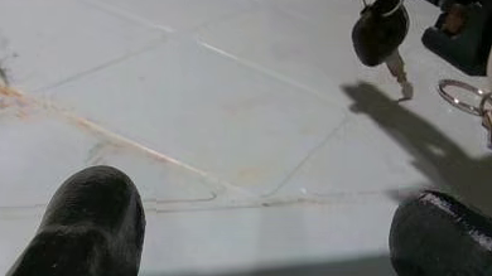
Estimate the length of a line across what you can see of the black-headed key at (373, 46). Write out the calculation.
Physical span ≈ 2.3 cm
Edge pixels: (353, 47), (399, 45)
Apparent span = √((399 - 353)² + (47 - 45)²) = 46 px
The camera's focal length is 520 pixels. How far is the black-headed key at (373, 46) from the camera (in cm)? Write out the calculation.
Depth = focal length · physical span / apparent span = 520 · 2.3 / 46 = 26.0 cm
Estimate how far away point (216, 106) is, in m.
0.258
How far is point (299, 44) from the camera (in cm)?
34.3
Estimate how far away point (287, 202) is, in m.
0.215
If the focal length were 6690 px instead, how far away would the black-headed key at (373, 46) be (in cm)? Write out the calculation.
Depth = focal length · physical span / apparent span = 6690 · 2.3 / 46 = 334.5 cm
